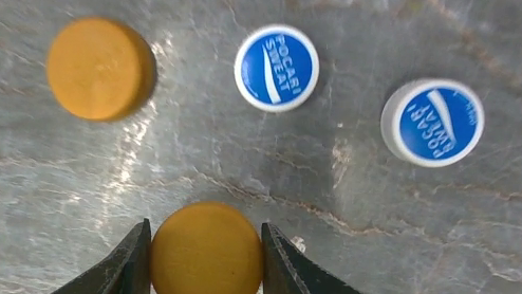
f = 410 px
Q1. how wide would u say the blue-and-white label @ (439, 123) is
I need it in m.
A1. 0.024

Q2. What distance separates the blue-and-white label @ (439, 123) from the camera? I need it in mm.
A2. 137

